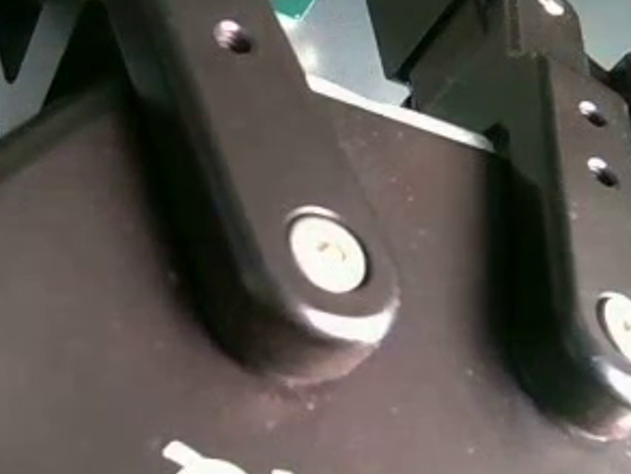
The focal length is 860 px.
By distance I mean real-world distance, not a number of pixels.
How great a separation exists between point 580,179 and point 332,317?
44mm

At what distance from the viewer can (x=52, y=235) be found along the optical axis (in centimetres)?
7.1

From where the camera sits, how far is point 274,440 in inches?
2.77

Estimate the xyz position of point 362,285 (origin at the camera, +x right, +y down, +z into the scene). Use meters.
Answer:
(0.004, 0.004, 0.073)

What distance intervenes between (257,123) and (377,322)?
2.1 cm

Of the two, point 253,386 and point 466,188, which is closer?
point 253,386

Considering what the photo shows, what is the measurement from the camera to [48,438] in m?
0.062

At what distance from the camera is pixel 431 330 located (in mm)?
86

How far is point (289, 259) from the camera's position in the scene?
0.232 feet

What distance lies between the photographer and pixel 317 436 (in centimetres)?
7.3

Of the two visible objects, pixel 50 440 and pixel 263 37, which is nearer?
pixel 50 440

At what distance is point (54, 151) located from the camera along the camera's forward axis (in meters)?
0.076

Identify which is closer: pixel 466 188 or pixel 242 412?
pixel 242 412

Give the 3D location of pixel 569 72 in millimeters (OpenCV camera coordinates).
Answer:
(34, -22, 116)

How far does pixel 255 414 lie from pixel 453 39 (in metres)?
0.088

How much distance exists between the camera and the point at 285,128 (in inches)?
3.16

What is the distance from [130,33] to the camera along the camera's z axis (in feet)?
0.281

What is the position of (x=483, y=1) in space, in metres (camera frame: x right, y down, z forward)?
(0.027, -0.038, 0.138)

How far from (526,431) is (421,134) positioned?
0.123 feet

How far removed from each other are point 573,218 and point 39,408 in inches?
2.37
